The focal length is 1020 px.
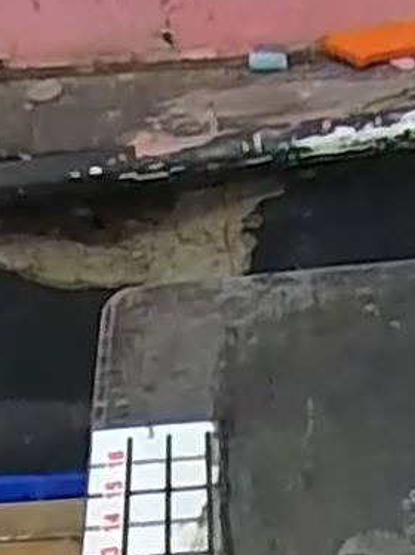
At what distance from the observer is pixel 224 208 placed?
25.51 inches

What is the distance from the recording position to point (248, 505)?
0.777ft

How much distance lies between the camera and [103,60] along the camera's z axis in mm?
722

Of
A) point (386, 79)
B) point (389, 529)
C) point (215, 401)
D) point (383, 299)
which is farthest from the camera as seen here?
point (386, 79)

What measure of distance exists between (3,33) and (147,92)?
18.3cm

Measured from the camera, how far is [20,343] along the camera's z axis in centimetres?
71.3

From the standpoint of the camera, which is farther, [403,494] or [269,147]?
[269,147]

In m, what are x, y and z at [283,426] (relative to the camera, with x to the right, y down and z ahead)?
(0.019, 0.038, 0.255)

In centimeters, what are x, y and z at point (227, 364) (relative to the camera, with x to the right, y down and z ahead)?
(0.5, 2.4, 27.7)

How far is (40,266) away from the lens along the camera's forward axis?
0.684 metres

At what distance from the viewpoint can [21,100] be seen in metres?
0.677

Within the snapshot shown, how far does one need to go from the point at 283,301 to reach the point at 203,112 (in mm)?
367

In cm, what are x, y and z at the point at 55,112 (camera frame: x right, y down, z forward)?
(-9.7, -10.5, 67.1)

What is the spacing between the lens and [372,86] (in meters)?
0.647

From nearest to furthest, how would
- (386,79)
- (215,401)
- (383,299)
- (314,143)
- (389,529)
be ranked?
(389,529) → (215,401) → (383,299) → (314,143) → (386,79)

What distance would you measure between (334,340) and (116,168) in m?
0.346

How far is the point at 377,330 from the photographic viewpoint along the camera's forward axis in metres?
0.280

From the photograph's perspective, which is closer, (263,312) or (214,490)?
(214,490)

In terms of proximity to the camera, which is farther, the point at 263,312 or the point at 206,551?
the point at 263,312

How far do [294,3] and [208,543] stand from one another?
67.1 centimetres

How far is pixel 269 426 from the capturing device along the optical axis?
0.256m

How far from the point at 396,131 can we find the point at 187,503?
39.6 cm

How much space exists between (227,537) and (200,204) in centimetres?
43.0
